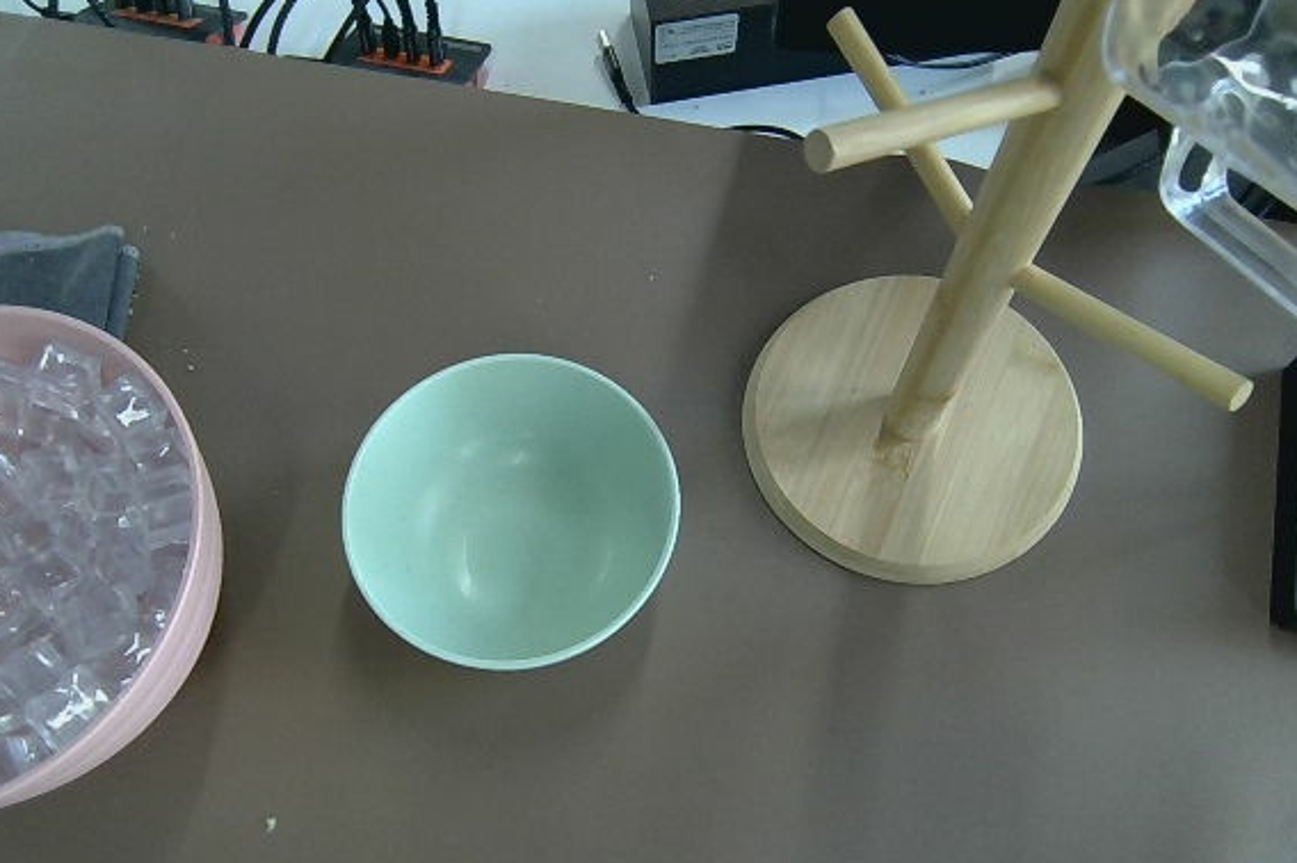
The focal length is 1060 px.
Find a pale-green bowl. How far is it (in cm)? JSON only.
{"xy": [512, 489], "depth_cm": 46.8}
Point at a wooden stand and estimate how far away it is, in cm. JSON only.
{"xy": [909, 409], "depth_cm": 44.3}
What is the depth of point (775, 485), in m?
0.467
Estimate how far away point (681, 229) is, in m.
0.526
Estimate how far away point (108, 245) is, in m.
0.521
